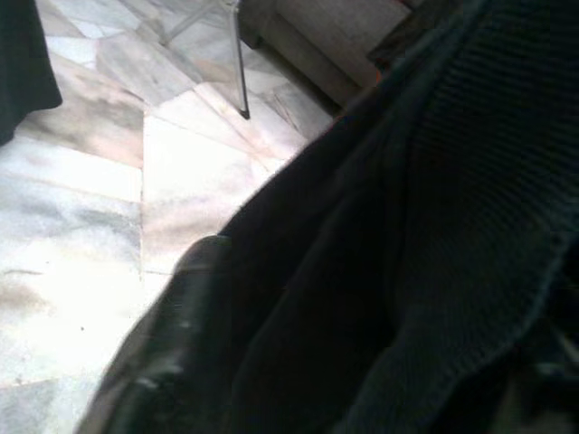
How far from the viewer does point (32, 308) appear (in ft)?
2.10

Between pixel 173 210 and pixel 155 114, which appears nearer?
pixel 173 210

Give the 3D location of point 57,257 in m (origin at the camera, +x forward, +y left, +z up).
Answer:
(0.711, 0.456, -0.077)

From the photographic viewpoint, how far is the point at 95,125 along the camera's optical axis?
93.3cm

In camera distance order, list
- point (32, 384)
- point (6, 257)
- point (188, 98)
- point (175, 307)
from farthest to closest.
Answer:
point (188, 98) → point (6, 257) → point (32, 384) → point (175, 307)

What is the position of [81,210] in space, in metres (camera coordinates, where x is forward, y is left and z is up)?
(0.790, 0.454, 0.016)

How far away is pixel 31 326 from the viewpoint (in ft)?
2.05

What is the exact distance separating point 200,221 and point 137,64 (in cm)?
60.5

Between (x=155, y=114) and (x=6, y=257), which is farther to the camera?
(x=155, y=114)

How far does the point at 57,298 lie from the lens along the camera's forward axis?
67.0cm

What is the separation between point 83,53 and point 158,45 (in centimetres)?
27.9

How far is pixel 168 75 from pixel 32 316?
85.2 cm

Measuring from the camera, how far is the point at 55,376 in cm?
59.8

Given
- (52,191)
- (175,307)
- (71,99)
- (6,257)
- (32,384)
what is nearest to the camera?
(175,307)

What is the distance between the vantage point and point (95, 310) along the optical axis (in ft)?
2.26

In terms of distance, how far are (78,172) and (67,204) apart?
0.309ft

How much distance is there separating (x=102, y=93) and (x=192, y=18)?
41.4 centimetres

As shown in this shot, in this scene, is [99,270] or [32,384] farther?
[99,270]

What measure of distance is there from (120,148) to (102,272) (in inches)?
13.67

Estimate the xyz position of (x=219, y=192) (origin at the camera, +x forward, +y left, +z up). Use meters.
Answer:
(1.006, 0.201, 0.069)

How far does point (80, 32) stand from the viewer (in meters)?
1.11

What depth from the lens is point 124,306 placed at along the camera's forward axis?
717 millimetres

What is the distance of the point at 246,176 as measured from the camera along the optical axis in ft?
3.59
